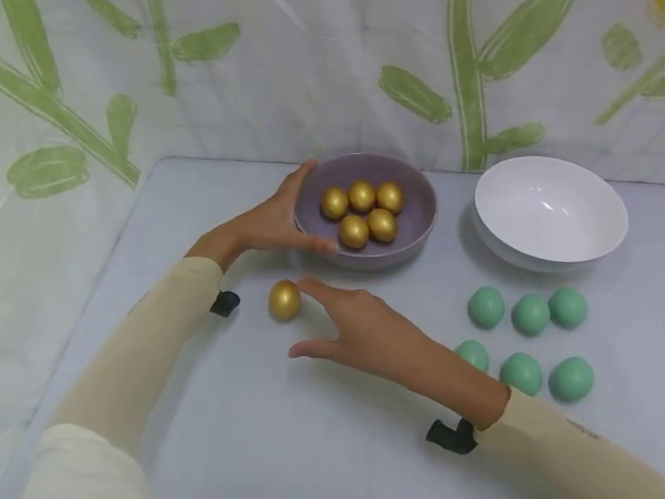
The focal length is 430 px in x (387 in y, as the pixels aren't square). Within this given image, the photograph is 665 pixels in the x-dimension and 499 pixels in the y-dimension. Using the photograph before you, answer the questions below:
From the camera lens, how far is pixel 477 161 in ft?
2.256

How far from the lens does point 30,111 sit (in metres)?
0.483

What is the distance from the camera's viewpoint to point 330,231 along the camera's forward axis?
643 mm

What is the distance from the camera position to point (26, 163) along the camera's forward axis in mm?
486

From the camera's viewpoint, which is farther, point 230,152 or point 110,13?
point 230,152

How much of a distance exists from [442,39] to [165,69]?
35.4 centimetres

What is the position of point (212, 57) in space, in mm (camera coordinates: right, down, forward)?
(-152, -271, 559)

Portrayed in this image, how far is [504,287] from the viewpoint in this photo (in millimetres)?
601

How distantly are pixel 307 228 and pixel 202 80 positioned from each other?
26.3 cm

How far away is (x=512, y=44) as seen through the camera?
0.493 meters

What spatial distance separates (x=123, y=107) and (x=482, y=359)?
62.3 cm

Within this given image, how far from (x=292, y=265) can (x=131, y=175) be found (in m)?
0.300

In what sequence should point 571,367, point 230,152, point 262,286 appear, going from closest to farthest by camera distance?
point 571,367
point 262,286
point 230,152

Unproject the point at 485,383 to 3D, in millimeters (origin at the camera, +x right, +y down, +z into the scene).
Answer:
(141, 136, 392)

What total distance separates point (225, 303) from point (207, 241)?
0.096 m

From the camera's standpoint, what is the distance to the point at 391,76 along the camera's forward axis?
1.849 feet

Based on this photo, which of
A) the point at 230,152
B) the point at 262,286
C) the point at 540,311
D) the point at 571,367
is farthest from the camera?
the point at 230,152

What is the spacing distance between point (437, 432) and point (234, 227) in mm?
336

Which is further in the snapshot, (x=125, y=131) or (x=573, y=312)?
(x=125, y=131)

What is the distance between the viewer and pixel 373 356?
41.7 cm

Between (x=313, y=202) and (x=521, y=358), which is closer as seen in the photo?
(x=521, y=358)

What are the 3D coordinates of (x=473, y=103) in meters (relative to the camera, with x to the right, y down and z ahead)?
(0.194, -0.223, 0.583)

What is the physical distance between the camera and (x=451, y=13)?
1.560 feet
